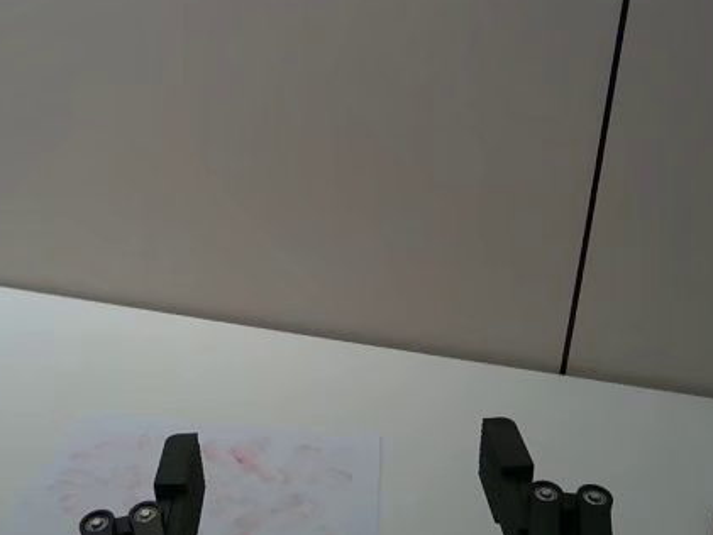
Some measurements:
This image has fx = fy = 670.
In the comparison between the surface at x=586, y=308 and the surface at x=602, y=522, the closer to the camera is the surface at x=602, y=522.
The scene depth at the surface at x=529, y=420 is 46.9 centimeters.
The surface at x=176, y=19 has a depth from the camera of 53.1 centimeters.
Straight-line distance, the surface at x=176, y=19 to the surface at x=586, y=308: 40.6 centimeters.
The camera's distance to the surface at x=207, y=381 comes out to 48.8 centimeters.
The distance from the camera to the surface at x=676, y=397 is 51.4 centimeters.
